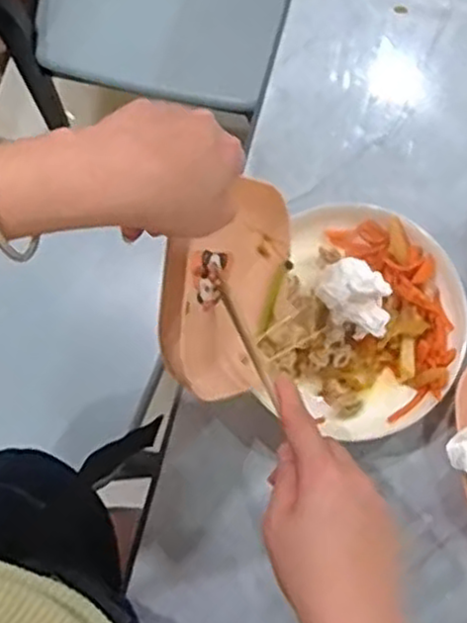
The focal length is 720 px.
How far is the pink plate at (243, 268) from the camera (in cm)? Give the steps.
Endpoints: (246, 177), (199, 398)
Actual span ≈ 15.2 cm
Span in the image = √((246 - 199)² + (398 - 177)²) = 226 px
Depth = focal length · actual span / span in the image = 720 · 15.2 / 226 = 48.4 cm
